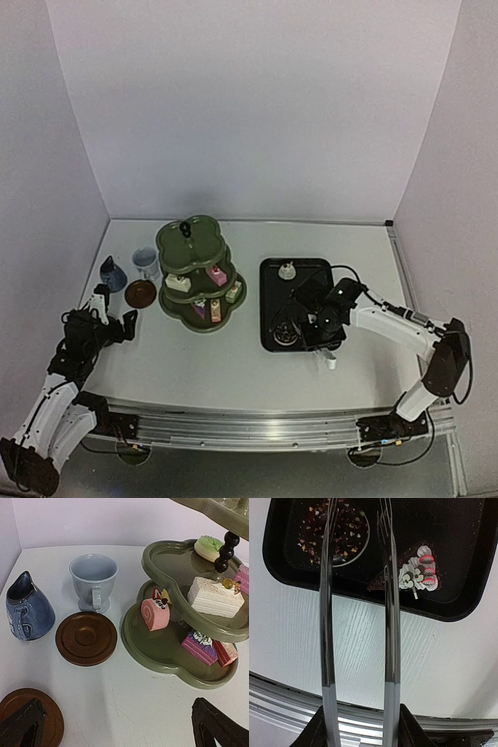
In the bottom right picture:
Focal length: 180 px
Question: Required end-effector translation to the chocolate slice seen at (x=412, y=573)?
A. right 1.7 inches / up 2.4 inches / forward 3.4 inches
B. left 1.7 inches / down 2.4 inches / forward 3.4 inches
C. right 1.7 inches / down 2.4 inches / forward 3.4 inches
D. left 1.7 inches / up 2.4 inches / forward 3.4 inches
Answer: A. right 1.7 inches / up 2.4 inches / forward 3.4 inches

